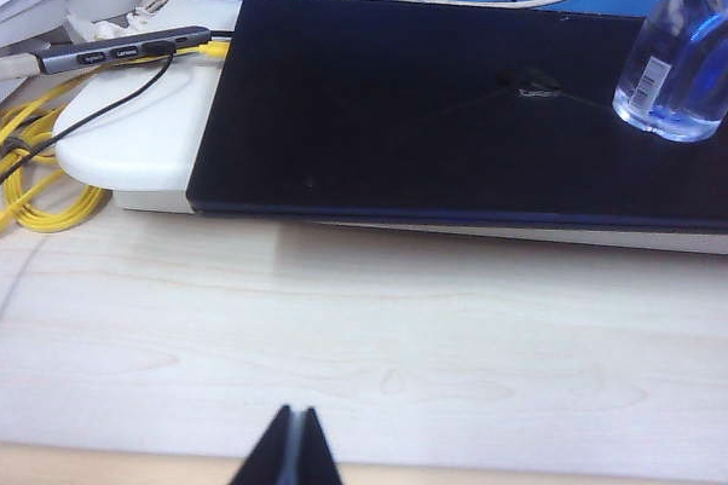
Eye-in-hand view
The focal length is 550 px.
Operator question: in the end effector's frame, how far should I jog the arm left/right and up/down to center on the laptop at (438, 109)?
Right by 55 millimeters, down by 25 millimeters.
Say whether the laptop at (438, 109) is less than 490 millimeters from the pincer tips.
Yes.
